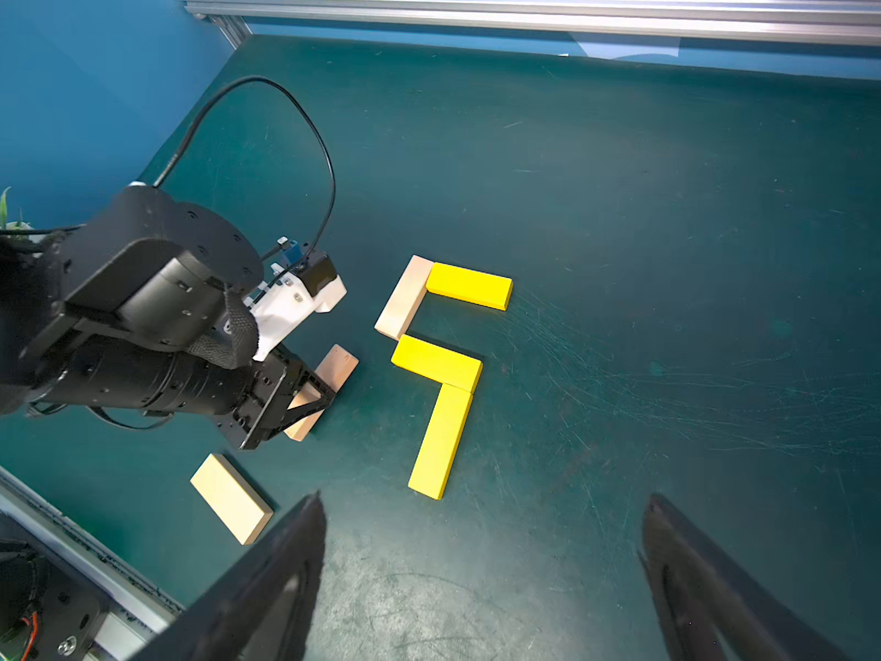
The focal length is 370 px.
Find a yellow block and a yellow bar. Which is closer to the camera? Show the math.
Yellow block: at (437, 453), depth ≈ 34.4 cm
Yellow bar: at (418, 356), depth ≈ 38.1 cm
Compare the depths: 34.4 < 38.1
Closer to the camera: yellow block
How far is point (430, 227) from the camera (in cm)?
45.7
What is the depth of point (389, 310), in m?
0.40
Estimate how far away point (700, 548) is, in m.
0.07
